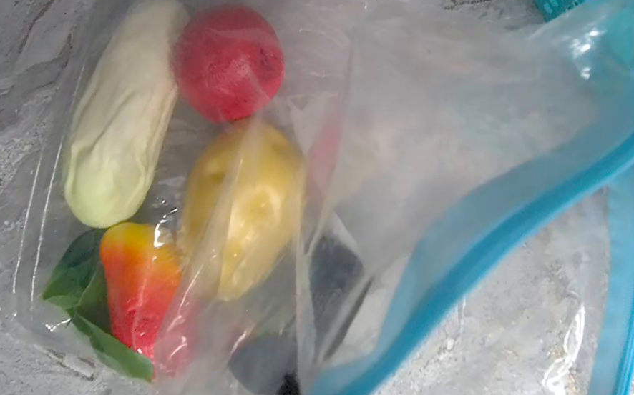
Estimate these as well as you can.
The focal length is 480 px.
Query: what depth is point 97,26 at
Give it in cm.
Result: Approximately 30.3 cm
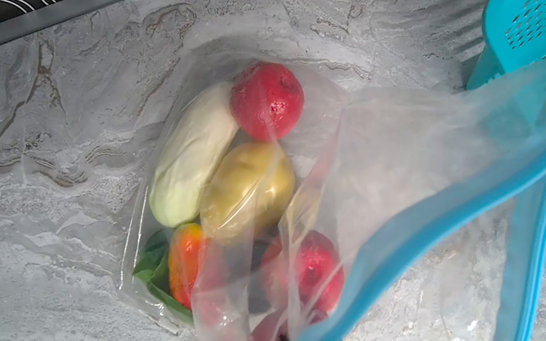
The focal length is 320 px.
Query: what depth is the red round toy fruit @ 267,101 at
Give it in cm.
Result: Approximately 26.7 cm
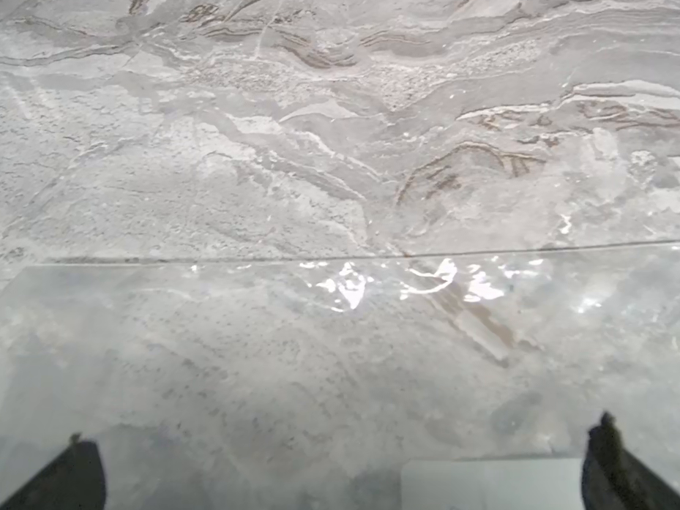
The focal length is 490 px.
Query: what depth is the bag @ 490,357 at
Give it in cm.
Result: Approximately 16.5 cm
